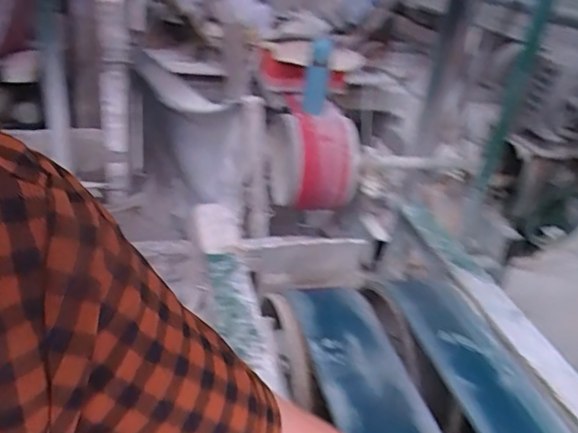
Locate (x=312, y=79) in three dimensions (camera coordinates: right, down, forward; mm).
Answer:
(60, -354, 1305)

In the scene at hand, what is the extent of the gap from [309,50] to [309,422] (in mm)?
1123

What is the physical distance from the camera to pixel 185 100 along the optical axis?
173.4 centimetres

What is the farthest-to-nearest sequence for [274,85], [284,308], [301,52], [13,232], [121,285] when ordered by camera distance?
[274,85] > [301,52] > [284,308] > [121,285] > [13,232]

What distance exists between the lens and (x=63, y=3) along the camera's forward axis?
1.466 metres

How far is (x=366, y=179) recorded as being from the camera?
145.8 centimetres

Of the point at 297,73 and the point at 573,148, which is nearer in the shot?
the point at 297,73

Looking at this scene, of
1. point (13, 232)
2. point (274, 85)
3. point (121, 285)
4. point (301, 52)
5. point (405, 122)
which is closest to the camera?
point (13, 232)

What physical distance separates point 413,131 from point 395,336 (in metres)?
1.483

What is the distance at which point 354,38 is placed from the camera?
1755mm

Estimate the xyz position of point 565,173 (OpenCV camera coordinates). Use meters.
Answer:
(0.815, -0.127, 1.490)

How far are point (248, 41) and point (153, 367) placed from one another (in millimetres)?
1598

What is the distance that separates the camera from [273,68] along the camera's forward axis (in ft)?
4.655

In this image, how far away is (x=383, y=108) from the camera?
218.8cm

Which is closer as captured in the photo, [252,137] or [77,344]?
[77,344]

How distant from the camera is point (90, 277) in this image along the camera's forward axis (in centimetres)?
18.1

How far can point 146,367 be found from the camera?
0.670ft

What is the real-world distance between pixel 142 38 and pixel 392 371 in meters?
1.553

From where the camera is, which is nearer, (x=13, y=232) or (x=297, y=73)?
(x=13, y=232)

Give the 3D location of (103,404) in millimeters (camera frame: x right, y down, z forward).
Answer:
(-71, 72, 194)

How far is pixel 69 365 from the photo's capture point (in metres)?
0.178

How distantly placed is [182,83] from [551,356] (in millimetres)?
1427
